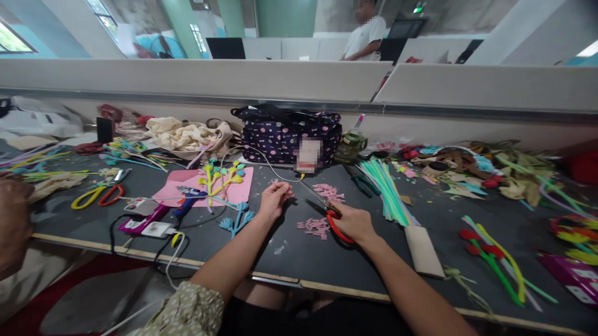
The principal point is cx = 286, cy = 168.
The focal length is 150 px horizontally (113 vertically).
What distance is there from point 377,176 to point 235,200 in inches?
19.32

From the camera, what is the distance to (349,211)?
0.335 m

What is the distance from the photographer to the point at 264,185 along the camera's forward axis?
1.703ft

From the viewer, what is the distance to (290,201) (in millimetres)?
460

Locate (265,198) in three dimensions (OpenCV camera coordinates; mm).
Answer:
(-57, 106, 392)

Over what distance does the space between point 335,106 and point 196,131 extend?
550mm

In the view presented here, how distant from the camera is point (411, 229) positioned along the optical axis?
1.217 feet

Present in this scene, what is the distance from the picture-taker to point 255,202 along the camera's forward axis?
18.32 inches

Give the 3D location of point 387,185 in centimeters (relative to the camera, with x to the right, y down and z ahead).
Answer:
(32.9, 7.7, 48.2)

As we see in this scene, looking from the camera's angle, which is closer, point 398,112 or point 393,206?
point 393,206

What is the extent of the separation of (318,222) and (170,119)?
73.9cm

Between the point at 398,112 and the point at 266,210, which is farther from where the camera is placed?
the point at 398,112

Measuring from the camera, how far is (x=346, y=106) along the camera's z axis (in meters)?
0.505

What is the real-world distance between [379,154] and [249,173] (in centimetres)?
53.2

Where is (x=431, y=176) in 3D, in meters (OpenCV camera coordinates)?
(0.552, 0.042, 0.566)

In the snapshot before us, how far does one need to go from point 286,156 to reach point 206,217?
13.85 inches

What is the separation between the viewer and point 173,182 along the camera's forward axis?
522 mm

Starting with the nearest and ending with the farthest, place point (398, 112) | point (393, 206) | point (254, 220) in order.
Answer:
point (254, 220), point (393, 206), point (398, 112)

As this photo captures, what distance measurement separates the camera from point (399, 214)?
40.4cm

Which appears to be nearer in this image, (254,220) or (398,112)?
(254,220)

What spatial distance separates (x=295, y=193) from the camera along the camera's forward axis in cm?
49.1

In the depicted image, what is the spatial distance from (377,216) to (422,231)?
0.098 m

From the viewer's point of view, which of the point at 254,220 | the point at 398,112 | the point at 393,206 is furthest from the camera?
the point at 398,112
